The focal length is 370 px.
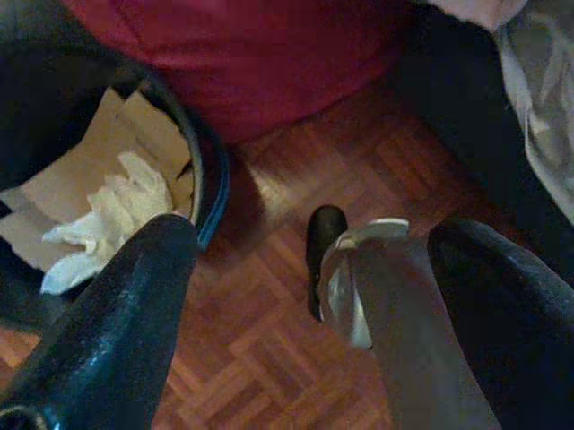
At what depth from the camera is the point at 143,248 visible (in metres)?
0.075

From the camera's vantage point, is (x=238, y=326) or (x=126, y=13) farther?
(x=238, y=326)

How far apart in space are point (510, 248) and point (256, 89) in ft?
1.427

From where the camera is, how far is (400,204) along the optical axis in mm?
624

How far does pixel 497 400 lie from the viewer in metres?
0.074

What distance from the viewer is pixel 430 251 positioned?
4.07 inches

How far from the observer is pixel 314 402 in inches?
24.60

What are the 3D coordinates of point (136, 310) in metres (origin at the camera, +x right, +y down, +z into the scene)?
(-0.026, 0.017, 0.063)

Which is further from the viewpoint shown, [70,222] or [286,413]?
[286,413]

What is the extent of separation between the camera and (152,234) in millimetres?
82

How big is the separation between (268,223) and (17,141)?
14.31 inches

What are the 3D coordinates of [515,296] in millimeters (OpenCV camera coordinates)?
(43, 16, 68)

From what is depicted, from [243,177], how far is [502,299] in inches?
22.54

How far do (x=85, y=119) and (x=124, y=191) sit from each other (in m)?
0.104

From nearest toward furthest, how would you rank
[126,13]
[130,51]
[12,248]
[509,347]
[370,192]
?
1. [509,347]
2. [126,13]
3. [130,51]
4. [12,248]
5. [370,192]

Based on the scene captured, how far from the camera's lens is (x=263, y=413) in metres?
0.625

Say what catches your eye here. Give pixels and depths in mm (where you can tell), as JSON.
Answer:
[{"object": "black bin", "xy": [211, 180]}, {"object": "parquet floor", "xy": [269, 358], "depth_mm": 626}]

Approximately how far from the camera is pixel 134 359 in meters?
0.061
